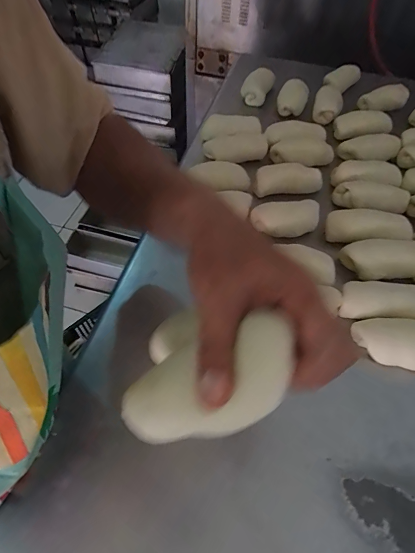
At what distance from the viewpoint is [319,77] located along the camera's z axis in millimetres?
803

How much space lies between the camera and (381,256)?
19.30 inches

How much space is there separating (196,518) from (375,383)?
0.821ft

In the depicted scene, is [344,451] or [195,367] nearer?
[195,367]

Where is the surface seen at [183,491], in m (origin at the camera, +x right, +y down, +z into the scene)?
(-0.024, 0.218, 0.353)

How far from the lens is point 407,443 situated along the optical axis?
0.380 meters

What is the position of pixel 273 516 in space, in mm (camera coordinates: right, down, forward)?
(64, 232, 337)

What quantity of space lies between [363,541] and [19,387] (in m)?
0.340

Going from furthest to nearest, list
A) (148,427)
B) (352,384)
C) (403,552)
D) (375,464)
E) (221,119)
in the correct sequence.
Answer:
1. (221,119)
2. (352,384)
3. (375,464)
4. (403,552)
5. (148,427)

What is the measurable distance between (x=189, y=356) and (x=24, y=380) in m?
0.094

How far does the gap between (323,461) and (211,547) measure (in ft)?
0.452

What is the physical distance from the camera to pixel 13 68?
0.239 m

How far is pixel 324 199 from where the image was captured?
58.1cm

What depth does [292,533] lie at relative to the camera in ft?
1.078

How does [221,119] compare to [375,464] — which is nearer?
[375,464]

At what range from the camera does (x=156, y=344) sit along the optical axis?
0.957ft

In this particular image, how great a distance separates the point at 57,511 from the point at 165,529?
10.7cm

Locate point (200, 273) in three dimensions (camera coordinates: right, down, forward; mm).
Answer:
(-4, -2, 213)

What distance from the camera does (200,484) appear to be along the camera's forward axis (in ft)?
1.166

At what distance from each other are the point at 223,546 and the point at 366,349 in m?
0.270

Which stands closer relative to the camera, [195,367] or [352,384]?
[195,367]

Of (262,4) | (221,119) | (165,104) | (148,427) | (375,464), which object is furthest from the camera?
(165,104)

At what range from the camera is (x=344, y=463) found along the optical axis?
0.363 meters
